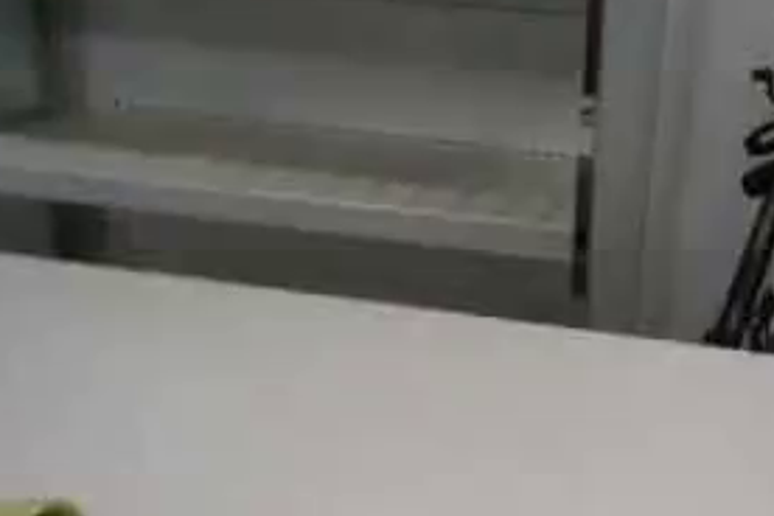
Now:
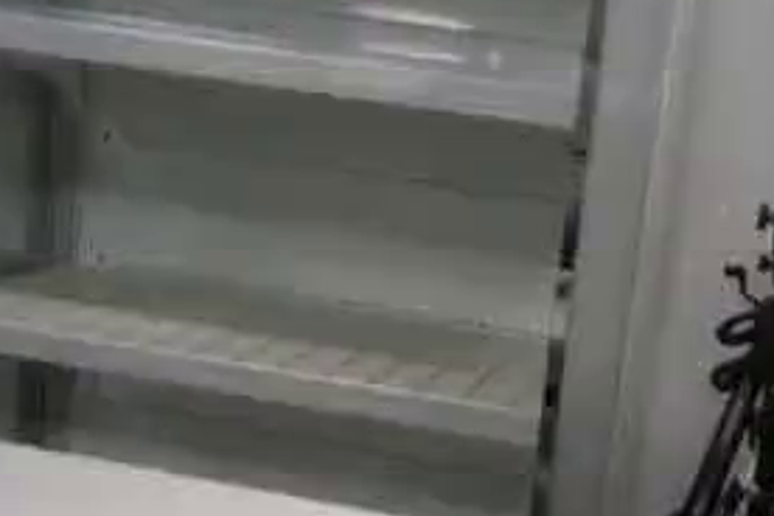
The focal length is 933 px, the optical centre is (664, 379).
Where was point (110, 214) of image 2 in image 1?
[121, 54]
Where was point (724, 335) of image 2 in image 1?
[754, 144]
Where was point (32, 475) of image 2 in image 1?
[92, 293]
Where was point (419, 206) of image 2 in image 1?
[433, 26]
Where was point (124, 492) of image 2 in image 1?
[182, 304]
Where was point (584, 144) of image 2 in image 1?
out of view
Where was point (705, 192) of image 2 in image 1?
out of view
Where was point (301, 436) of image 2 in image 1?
[337, 271]
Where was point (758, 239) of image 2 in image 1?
out of view
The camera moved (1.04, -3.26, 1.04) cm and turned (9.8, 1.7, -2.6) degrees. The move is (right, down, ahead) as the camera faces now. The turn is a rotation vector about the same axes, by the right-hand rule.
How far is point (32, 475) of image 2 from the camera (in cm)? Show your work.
In image 1: (92, 293)
Lens distortion: too large to triangulate
Depth by eye ~ 60.9 cm
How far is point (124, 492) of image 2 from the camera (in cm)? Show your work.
In image 1: (182, 304)
Lens distortion: small
Corrected for the turn = (182, 304) rotated by (-9.8, -1.7, 2.6) degrees = (147, 441)
Shift in y = 441 - 492 = -51 px
Pixels from centre = 441 - 379 = 62 px
Depth = (focal length * move down - pixels from centre * move ahead) / shift = (933 * (-3.26) - 62 * 1.04) / (-51) = (-3041.58 - 64.48) / (-51) = -3106.06 / (-51) = 60.9 cm
